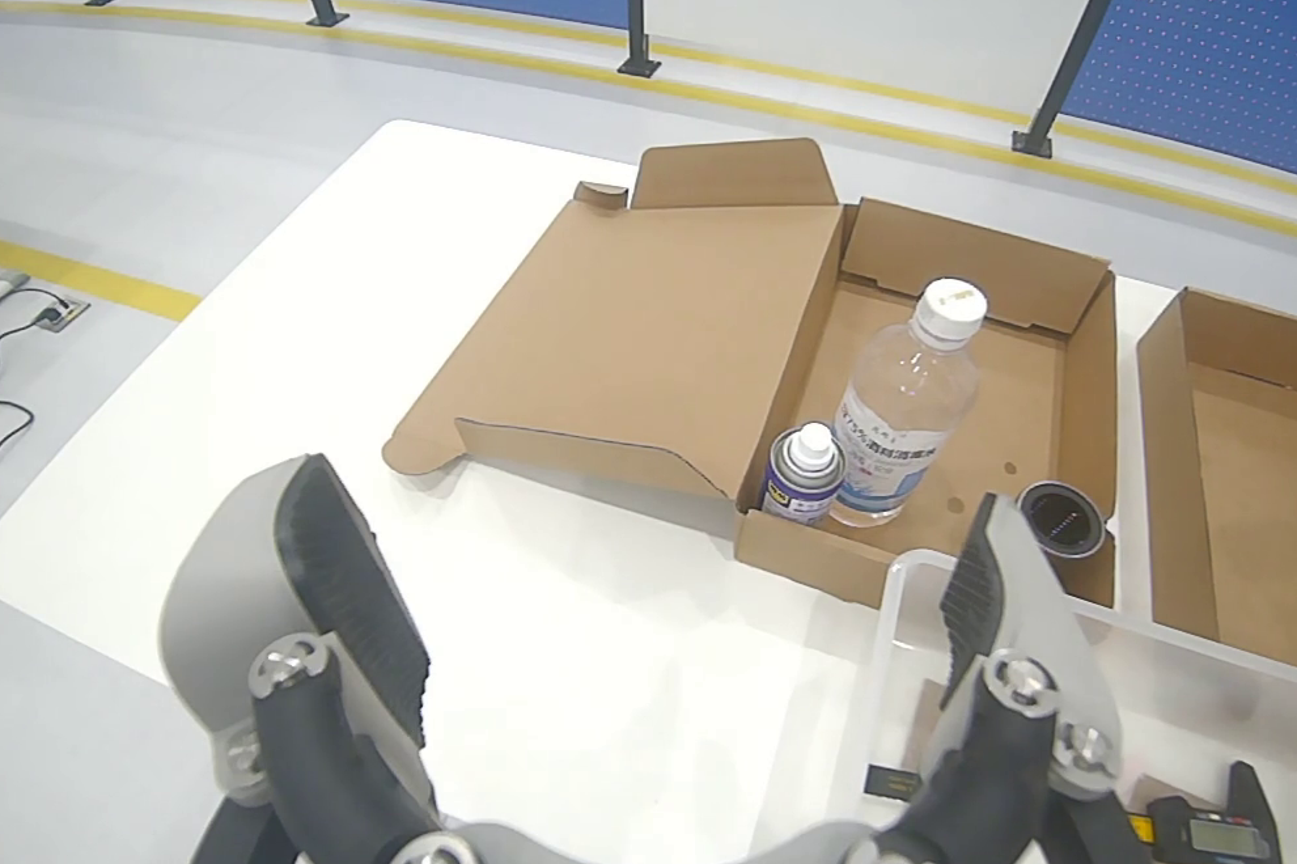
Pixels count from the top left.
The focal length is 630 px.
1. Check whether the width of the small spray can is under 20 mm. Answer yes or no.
no
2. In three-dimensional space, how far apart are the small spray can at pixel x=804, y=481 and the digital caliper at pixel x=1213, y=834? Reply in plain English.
I'd say 293 mm.
